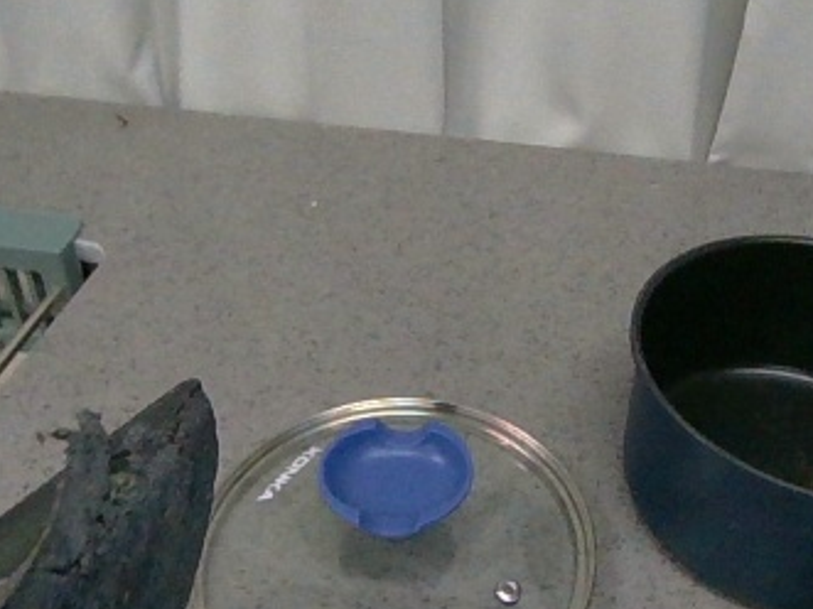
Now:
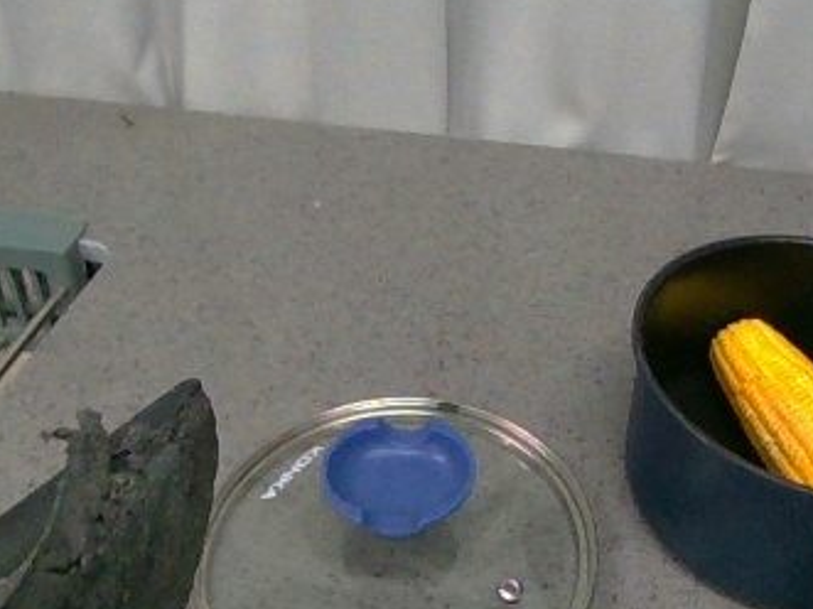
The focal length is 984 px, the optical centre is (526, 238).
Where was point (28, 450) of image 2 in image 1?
[23, 451]
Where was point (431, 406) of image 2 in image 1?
[428, 406]
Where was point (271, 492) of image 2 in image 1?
[268, 493]
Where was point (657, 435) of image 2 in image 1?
[655, 436]
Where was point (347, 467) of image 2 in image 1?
[344, 468]
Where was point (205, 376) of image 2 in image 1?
[203, 377]
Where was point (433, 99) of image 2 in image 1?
[430, 99]
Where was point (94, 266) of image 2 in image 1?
[90, 266]
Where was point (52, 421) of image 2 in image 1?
[48, 422]
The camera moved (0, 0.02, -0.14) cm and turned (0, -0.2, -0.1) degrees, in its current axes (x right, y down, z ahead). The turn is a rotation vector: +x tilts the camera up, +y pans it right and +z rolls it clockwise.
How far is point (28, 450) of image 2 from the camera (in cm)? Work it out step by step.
Match in image 1: (23, 451)
Lens distortion: small
With the camera's turn undone = (23, 451) rotated by (0, 0.2, 0.1) degrees = (27, 450)
Parallax in x = 27 − 28 = -1 px, too small to triangulate
Depth by eye ≈ 46.2 cm
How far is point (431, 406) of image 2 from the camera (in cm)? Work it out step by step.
Match in image 1: (428, 406)
Lens distortion: small
With the camera's turn undone = (428, 406) rotated by (0, 0.2, 0.1) degrees = (431, 406)
Parallax in x = 431 − 431 = 0 px, too small to triangulate
Depth by eye ≈ 49.4 cm
